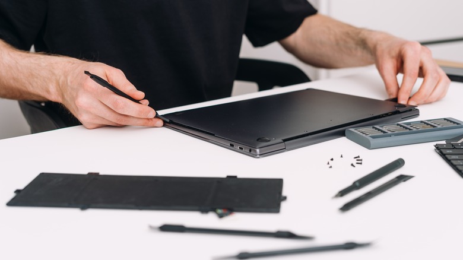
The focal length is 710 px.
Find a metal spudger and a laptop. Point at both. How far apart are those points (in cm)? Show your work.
Metal spudger: pixel (230, 231), depth ≈ 67.2 cm
Laptop: pixel (285, 120), depth ≈ 90.3 cm
Offset in the image plane ≈ 12.8 cm
Depth offset = 90.3 − 67.2 = 23.1 cm
Distance = √(offset in the image plane² + depth offset²) = √(12.8² + 23.1²) = 26.4 cm
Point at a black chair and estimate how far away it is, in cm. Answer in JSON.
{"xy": [244, 72], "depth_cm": 139.7}
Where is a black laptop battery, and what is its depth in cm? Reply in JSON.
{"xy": [151, 192], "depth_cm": 73.7}
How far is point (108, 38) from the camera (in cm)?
124.8
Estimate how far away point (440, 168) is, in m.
0.787
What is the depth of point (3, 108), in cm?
146.9
